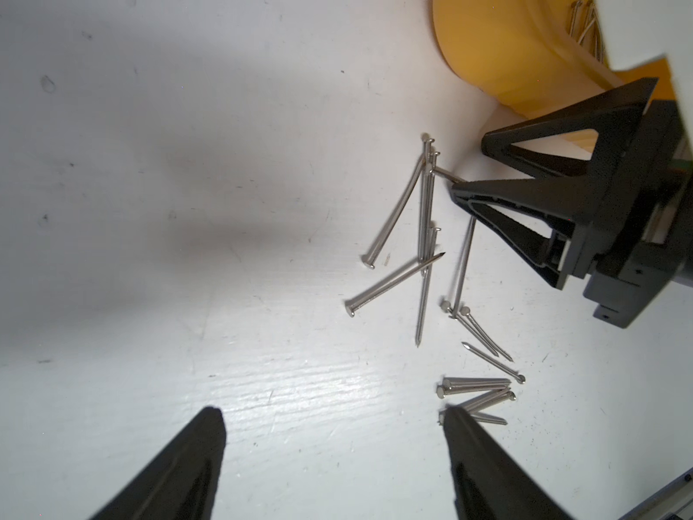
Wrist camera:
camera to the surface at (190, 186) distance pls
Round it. ~13 centimeters
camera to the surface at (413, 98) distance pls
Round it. ~18 centimeters
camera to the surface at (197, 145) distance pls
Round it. ~13 centimeters
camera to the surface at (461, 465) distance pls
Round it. ~8 centimeters
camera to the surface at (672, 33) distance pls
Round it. ~7 centimeters
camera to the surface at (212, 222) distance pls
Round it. ~13 centimeters
